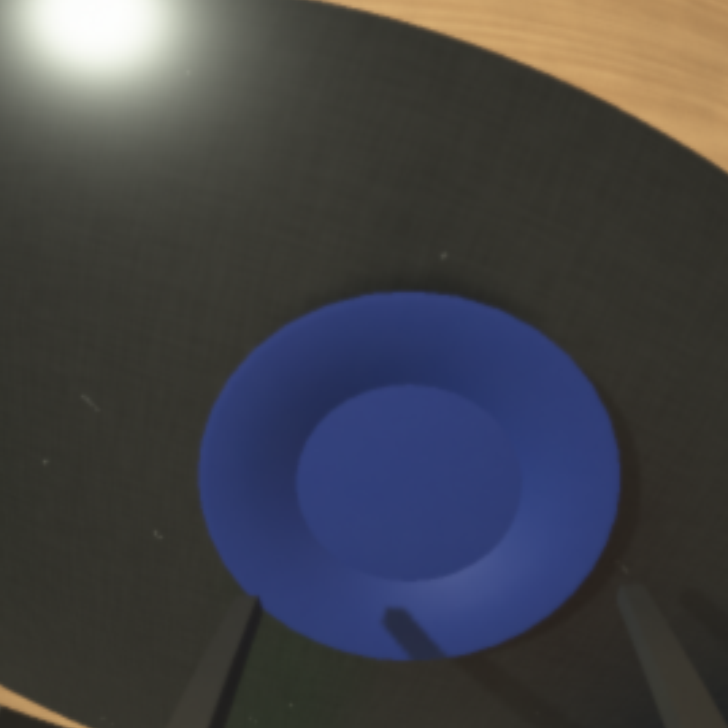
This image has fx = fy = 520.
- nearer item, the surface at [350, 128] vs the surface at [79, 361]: The surface at [350, 128]
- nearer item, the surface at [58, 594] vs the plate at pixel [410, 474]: The plate at pixel [410, 474]
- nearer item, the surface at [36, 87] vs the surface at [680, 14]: The surface at [680, 14]
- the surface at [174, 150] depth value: 15.3 centimeters
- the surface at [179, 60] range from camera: 14.4 centimeters
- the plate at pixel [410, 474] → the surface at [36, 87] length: 19.6 centimeters
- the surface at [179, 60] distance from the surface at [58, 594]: 23.5 centimeters
